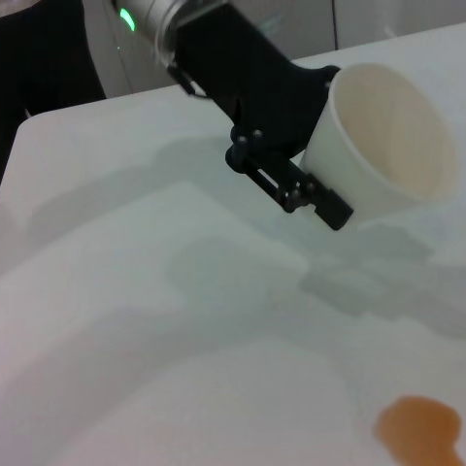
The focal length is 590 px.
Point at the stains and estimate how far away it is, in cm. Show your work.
Location: (421, 427)
Edges: (374, 431), (460, 431)
Apparent size = 460 - 374 = 86 px
True size: about 4.7 cm
Depth = focal length * true size / apparent size = 590 * 4.7 / 86 = 32.2 cm
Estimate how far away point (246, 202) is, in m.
0.52
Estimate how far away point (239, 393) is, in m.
0.36
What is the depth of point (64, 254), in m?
0.49
